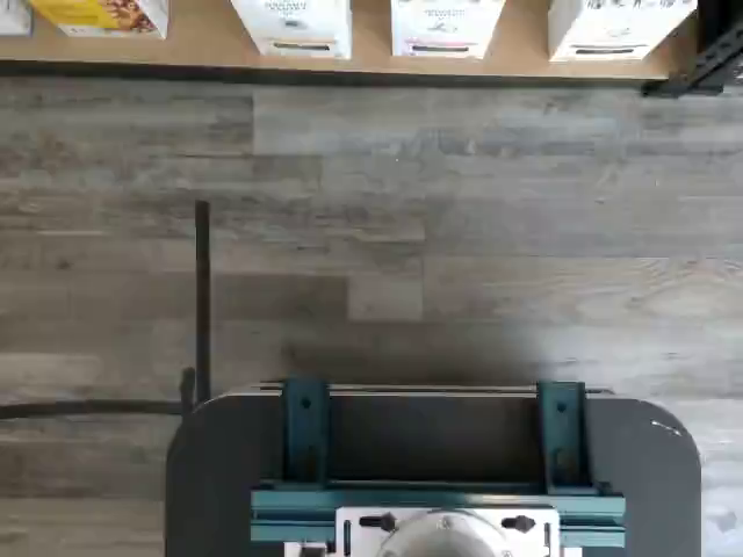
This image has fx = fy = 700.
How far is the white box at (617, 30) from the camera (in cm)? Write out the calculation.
Real size ≈ 14.6 cm
Edge pixels: (548, 30), (672, 30)
Size in the image = 672 − 548 = 124 px
Depth = focal length × real size / size in the image = 700 × 14.6 / 124 = 82.4 cm
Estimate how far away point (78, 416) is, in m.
1.000
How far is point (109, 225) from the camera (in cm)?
100.3
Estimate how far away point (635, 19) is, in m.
0.779
